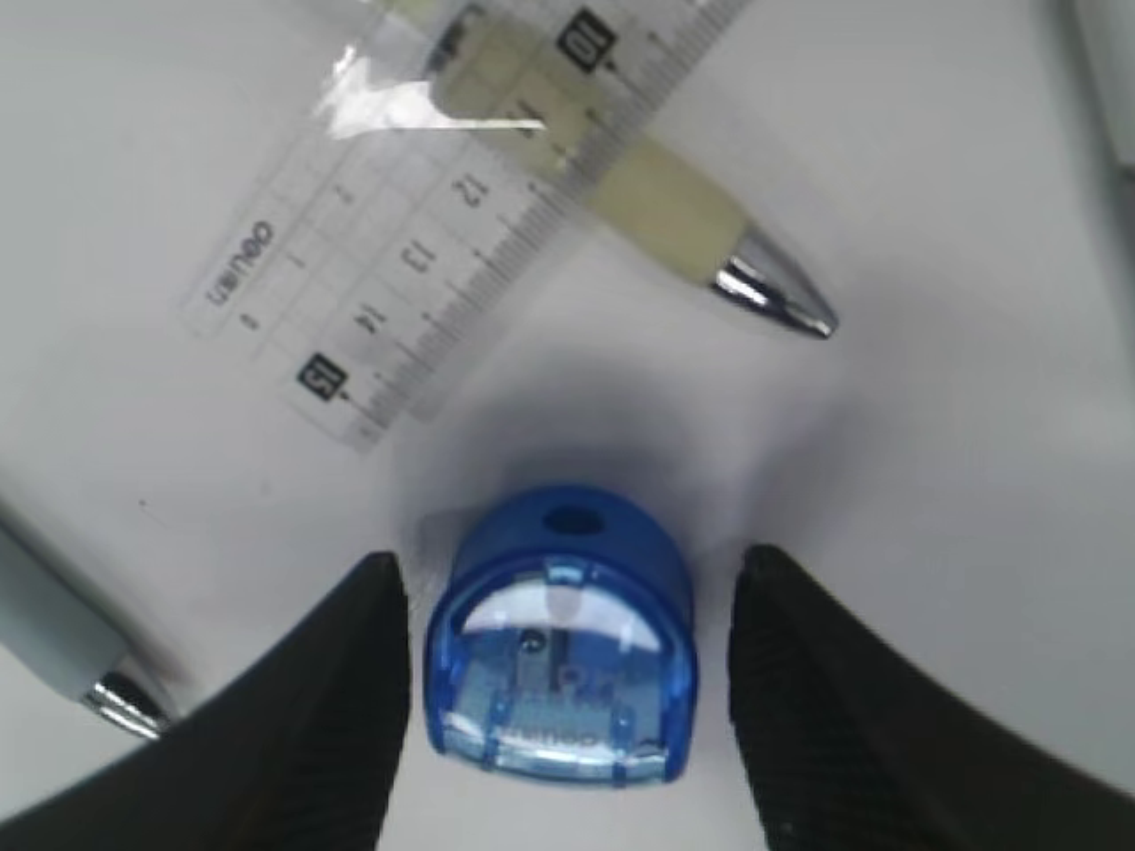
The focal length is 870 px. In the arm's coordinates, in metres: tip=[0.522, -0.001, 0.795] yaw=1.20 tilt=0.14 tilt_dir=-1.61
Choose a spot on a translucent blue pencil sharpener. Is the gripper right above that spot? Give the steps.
Translucent blue pencil sharpener: pixel (563, 644)
Spot straight below the gripper: (562, 574)
Offset right in the image ≈ 0.002 m
Offset up in the image ≈ -0.002 m
Image right, in the arm's axes = (cos(yaw), sin(yaw)) = (cos(1.20), sin(1.20)) = (0.362, 0.932)
Image up, in the arm's axes = (-sin(yaw), cos(yaw)) = (-0.932, 0.362)
Move = offset right · image right + offset up · image up = 0.002 · (0.362, 0.932) + (-0.002) · (-0.932, 0.362) = (0.003, 0.001) m
New position = tip + move = (0.522, -0.001) + (0.003, 0.001) = (0.525, 0.000) m
Distance to move = √(0.003² + 0.001²) = 0.003 m
Lined up (within 0.02 m)? 0.003 < 0.02, so yes
